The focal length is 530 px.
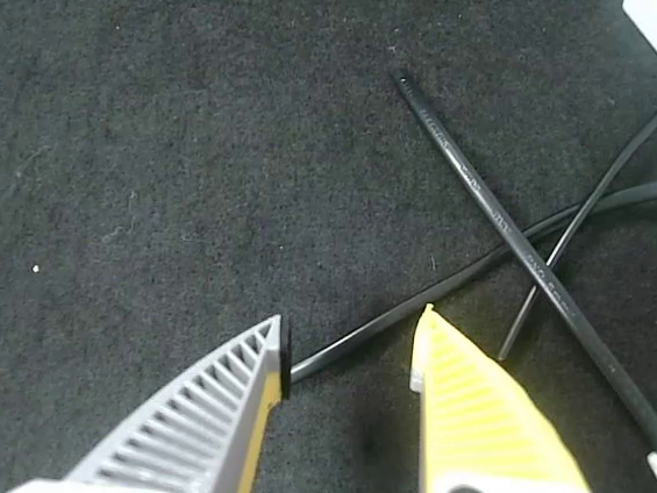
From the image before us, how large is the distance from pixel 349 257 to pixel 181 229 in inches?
2.14

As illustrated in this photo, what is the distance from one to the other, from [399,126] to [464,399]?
94 millimetres

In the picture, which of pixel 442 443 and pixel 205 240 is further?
pixel 205 240

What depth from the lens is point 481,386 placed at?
103 millimetres

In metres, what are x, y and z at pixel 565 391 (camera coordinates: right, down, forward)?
(0.062, 0.038, 0.142)

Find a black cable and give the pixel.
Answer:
(464, 274)

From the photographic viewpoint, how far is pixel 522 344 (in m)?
0.146

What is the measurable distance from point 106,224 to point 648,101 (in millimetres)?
170

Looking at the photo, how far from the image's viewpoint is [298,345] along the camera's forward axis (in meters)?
0.153

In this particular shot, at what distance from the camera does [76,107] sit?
0.184 m

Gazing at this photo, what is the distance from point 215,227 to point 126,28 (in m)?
0.086

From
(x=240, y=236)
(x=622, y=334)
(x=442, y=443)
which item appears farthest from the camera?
(x=240, y=236)

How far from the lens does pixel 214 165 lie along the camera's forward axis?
17.2 cm

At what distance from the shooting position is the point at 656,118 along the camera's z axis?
0.157 m

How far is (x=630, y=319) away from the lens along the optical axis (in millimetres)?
144

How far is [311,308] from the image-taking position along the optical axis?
155mm

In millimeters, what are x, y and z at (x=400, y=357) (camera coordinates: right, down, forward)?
(20, 31, 149)
